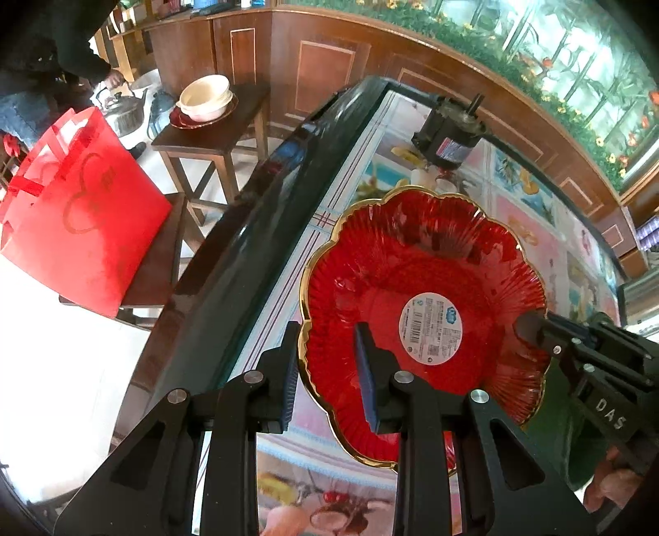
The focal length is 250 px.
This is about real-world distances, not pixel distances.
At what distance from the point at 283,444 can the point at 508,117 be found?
3.637 feet

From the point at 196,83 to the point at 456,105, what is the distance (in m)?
0.680

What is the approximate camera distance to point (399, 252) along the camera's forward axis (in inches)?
5.83

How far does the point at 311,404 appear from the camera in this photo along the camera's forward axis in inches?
5.36

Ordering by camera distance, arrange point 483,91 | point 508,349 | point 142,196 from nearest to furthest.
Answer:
point 508,349, point 142,196, point 483,91

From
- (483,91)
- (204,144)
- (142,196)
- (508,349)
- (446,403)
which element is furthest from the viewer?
(483,91)

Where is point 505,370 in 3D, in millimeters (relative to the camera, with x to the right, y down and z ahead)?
(113, 63, 122)

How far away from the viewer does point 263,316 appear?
0.151 meters

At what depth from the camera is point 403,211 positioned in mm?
141

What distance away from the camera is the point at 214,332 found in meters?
0.139

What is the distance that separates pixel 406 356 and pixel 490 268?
0.085 metres

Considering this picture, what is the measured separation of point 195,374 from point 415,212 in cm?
16.4

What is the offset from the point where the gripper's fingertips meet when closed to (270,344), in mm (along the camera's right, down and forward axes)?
(-33, 10, 16)

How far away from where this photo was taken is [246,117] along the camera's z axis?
59.6 centimetres

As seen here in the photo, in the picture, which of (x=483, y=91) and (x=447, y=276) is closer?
(x=447, y=276)

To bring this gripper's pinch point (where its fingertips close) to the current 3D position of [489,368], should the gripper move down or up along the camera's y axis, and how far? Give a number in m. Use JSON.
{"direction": "down", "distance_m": 0.028}

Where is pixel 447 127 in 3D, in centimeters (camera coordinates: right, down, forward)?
(11.1, -13.1, 18.8)

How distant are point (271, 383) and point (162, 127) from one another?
1312 millimetres

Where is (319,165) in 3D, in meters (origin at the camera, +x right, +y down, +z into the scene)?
(-0.006, -0.086, 0.197)

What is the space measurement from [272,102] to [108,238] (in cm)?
106.4

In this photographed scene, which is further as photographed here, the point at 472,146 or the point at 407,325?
the point at 472,146

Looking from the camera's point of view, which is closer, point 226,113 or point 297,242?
point 297,242

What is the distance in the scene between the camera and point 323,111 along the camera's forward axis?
0.258 metres

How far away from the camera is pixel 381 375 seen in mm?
79

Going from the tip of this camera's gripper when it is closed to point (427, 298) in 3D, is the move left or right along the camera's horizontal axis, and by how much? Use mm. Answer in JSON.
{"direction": "right", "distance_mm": 61}

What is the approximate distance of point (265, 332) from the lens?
0.486 feet

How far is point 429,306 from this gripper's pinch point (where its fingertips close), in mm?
64
